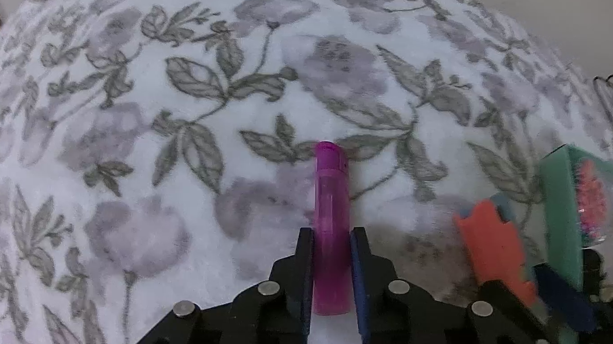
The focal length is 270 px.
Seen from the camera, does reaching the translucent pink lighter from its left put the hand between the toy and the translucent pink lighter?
no

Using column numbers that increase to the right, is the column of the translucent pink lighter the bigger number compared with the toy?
no

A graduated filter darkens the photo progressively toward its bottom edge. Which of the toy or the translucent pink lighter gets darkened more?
the toy

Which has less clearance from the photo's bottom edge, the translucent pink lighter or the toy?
the toy

